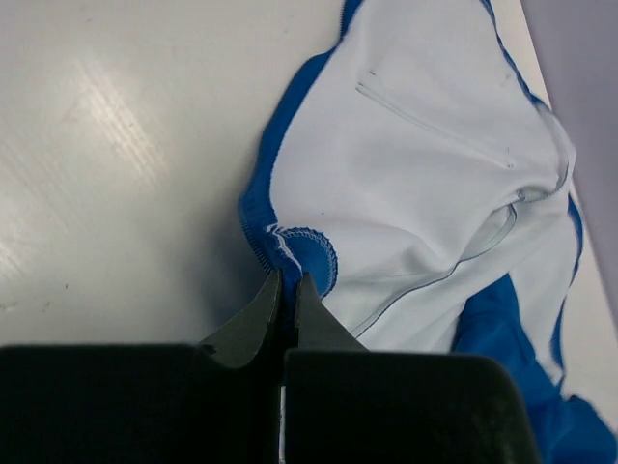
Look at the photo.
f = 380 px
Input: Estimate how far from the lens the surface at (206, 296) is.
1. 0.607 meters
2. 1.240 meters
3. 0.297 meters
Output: 3.
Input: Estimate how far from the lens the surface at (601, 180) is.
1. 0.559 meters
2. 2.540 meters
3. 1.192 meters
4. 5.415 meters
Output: 1.
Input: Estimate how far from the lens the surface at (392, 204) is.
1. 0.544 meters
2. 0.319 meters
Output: 2.
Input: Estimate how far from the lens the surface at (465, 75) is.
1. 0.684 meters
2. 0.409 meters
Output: 2.
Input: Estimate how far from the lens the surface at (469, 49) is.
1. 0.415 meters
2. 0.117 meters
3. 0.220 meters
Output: 1.
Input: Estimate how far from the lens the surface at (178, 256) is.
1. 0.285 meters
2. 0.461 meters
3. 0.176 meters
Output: 1.
